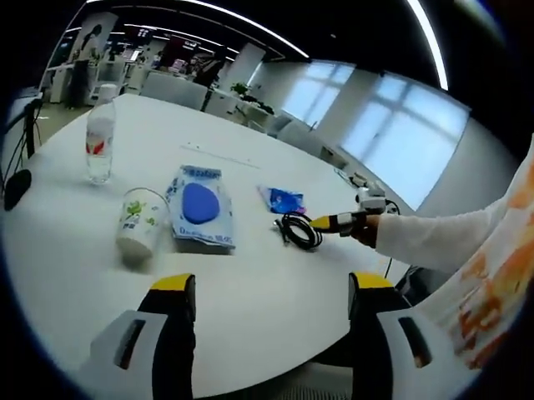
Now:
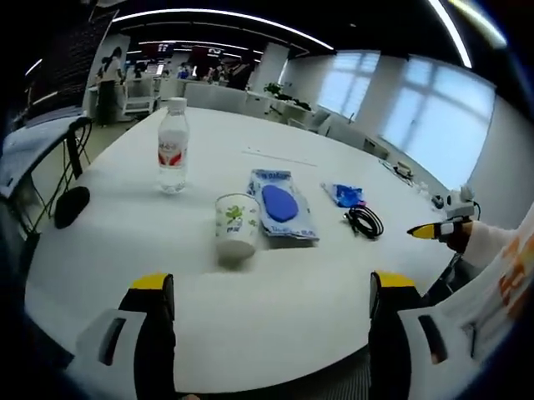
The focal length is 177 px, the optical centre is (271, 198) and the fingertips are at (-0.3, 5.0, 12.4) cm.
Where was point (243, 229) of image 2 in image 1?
[138, 227]
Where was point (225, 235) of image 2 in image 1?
[121, 231]
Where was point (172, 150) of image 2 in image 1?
[96, 138]
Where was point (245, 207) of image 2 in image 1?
[147, 204]
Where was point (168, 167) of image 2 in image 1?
[92, 156]
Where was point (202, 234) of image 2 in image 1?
[111, 229]
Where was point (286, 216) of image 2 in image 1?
[203, 217]
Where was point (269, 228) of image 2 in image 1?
[176, 229]
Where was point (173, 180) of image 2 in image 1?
[98, 170]
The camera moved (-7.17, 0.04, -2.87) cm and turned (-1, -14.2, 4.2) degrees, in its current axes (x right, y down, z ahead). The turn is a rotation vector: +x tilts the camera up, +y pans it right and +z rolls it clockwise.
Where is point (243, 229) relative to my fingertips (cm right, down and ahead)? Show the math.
In image 1: (138, 227)
Lens distortion: too large to triangulate
Depth by eye: about 22.2 cm
Right of the camera: about -3.7 cm
Down from the camera: about 4.0 cm
Offset = (right, down, depth) - fingertips = (-3.7, 4.0, 22.2) - (-0.3, 5.0, 12.4) = (-3.4, -1.0, 9.8) cm
Between the fingers? no
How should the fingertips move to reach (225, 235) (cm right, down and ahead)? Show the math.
In image 1: (121, 231)
Lens distortion: too large to triangulate
Depth by eye: about 21.3 cm
Right of the camera: about -5.8 cm
Down from the camera: about 4.6 cm
Offset = (right, down, depth) - fingertips = (-5.8, 4.6, 21.3) - (-0.3, 5.0, 12.4) = (-5.5, -0.4, 8.9) cm
Between the fingers? no
